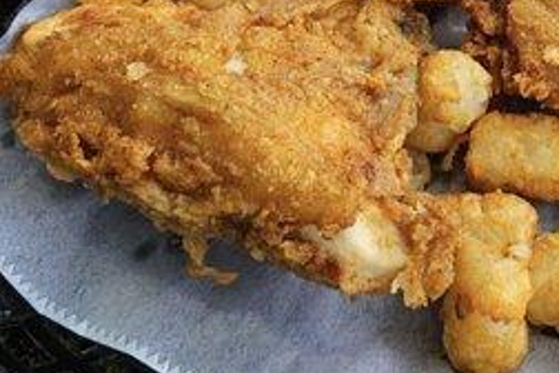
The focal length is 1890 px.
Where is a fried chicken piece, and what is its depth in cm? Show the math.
Location: (238, 109)
Opposite edges: (16, 43), (407, 163)
Apparent span = sqrt((407 - 16)**2 + (163 - 43)**2) = 409 px
Real span ~ 10.6 cm
Distance from the camera = focal length * real span / apparent span = 1890 * 10.6 / 409 = 49.0 cm
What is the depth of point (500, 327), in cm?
48.4
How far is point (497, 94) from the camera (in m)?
0.53
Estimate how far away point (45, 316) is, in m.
0.51
